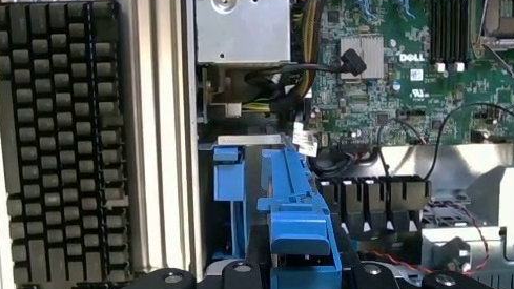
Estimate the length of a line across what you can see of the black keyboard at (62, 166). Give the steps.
Real span ≈ 12.2 cm
Endpoints: (4, 171), (124, 162)
Span in pixels = √((124 - 4)² + (171 - 162)²) = 120 px
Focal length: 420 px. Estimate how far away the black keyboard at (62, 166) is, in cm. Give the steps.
Distance = focal length · real span / span in pixels = 420 · 12.2 / 120 = 42.7 cm
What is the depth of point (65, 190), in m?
0.42
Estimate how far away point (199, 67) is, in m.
0.29
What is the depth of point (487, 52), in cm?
43.3
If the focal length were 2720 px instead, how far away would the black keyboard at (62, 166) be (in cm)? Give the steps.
Distance = focal length · real span / span in pixels = 2720 · 12.2 / 120 = 276.5 cm
